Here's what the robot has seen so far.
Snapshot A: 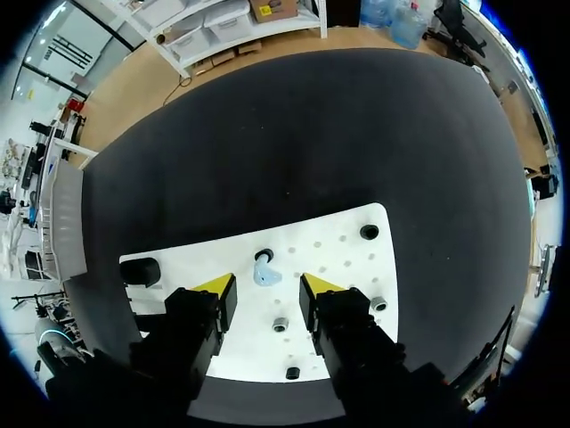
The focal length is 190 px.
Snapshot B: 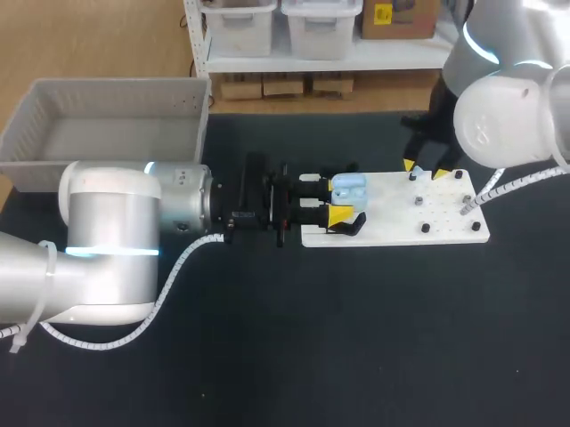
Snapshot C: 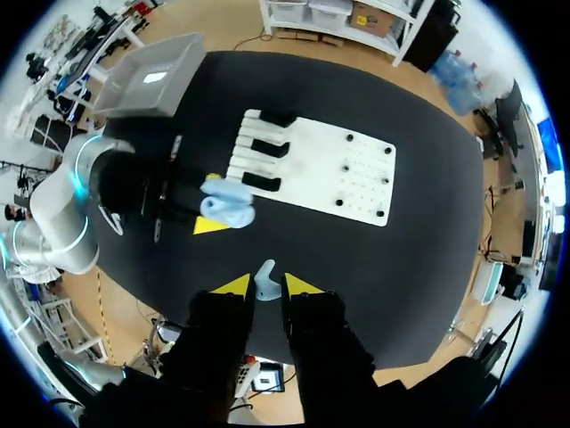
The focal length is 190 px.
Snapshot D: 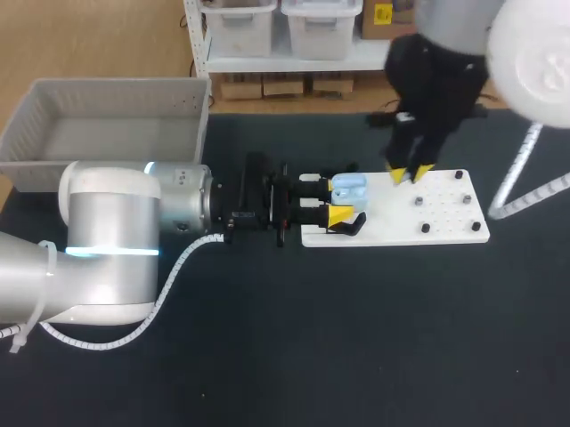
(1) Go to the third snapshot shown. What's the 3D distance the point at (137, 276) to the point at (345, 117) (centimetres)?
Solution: about 57.9 cm
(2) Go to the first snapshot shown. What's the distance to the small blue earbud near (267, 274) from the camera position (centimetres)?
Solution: about 10.9 cm
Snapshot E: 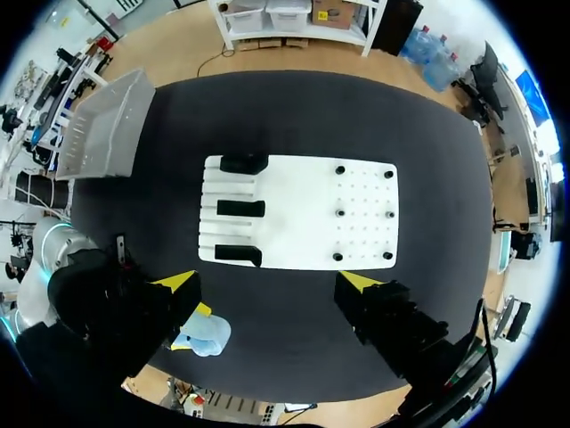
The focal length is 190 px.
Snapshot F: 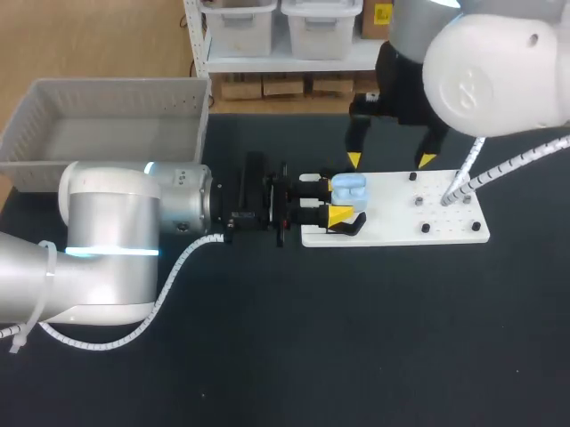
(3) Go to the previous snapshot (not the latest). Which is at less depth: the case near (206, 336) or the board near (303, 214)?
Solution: the case
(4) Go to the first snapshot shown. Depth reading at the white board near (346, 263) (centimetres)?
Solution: about 13.0 cm
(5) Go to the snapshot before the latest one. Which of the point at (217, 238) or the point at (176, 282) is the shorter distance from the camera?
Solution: the point at (176, 282)
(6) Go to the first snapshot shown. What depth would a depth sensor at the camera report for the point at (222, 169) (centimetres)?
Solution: about 16.4 cm
